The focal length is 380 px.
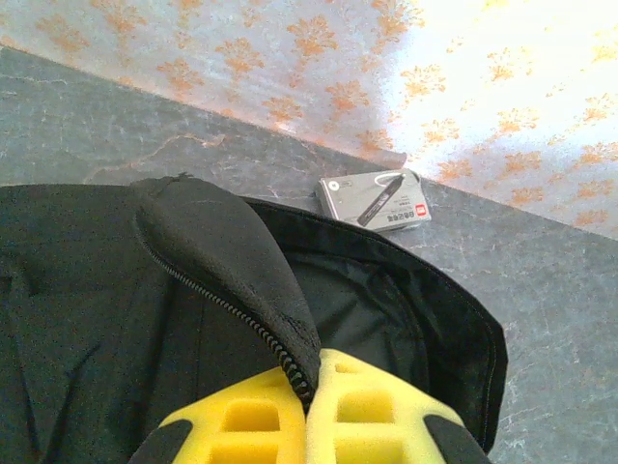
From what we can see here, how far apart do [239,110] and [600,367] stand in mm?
678

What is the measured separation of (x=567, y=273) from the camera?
2.116 ft

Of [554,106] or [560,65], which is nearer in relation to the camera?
[560,65]

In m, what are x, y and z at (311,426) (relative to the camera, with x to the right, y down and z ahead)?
(0.001, 0.031, 0.061)

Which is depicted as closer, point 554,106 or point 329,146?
point 554,106

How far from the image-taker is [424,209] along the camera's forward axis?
0.539 meters

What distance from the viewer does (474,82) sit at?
1.472 feet

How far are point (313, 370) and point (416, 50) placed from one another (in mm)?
431

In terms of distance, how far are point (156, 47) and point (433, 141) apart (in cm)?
38.9

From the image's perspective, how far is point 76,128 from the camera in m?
0.463

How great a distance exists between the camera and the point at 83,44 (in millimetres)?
472

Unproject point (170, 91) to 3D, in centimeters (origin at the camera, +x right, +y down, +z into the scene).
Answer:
(-18.3, -19.4, 51.7)

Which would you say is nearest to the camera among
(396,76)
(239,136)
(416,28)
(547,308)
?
(416,28)

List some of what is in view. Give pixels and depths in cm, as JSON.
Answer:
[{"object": "small silver box", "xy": [376, 200], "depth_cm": 52.0}]

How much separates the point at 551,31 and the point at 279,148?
1.121 feet

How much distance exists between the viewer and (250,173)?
517 mm

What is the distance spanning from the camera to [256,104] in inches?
20.75

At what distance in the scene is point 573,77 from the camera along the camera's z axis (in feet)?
1.393
